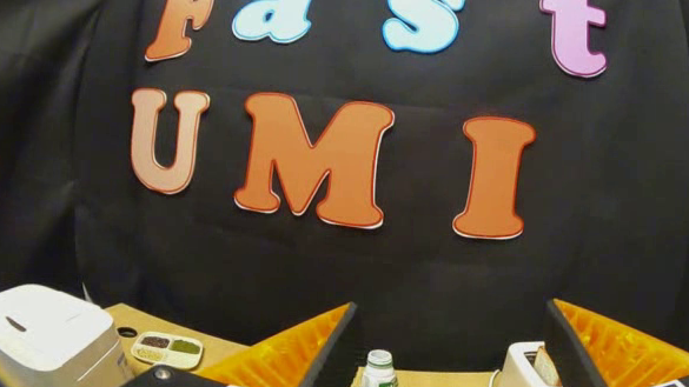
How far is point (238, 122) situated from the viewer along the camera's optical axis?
0.897 meters

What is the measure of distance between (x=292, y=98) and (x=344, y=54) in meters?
0.165

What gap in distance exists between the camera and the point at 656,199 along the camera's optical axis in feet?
2.242

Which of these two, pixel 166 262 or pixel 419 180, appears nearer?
pixel 419 180

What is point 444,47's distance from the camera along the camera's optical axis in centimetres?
79.8

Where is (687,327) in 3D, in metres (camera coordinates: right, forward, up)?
(0.752, 0.568, -0.418)

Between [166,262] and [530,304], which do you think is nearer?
[530,304]

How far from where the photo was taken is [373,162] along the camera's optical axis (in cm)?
82.9

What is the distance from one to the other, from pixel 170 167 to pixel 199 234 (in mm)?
211

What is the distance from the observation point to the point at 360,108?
82.3 cm

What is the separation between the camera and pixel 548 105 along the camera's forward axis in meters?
0.766

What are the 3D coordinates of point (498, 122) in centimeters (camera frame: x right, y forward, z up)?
(34.6, 78.8, 17.9)

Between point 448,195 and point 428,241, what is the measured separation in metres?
0.126

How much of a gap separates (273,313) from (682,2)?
5.216 ft

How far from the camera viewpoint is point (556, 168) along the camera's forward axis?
76.8 cm

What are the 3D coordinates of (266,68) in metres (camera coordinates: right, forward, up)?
(-0.204, 0.870, 0.331)

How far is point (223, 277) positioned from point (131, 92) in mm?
637

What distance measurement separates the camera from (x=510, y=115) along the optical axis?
0.785m

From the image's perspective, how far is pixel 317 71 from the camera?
0.841 metres

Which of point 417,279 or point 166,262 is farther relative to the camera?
point 166,262

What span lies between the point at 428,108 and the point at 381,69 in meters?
0.149
